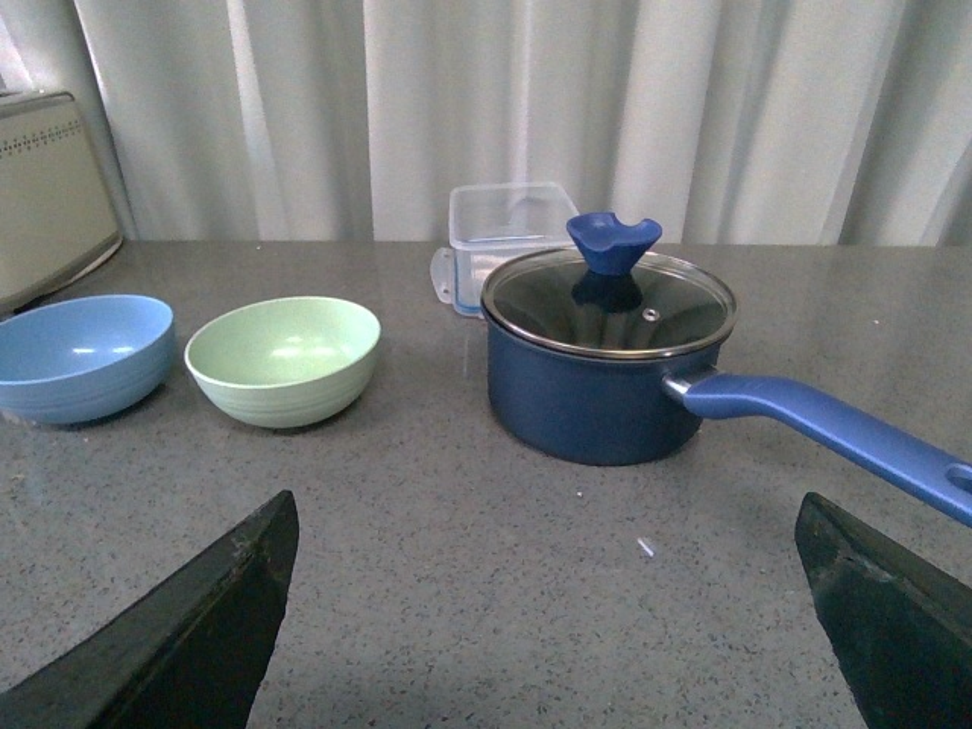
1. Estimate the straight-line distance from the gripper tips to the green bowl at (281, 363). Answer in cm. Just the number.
42.4
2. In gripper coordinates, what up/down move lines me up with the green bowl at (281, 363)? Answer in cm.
16.8 down
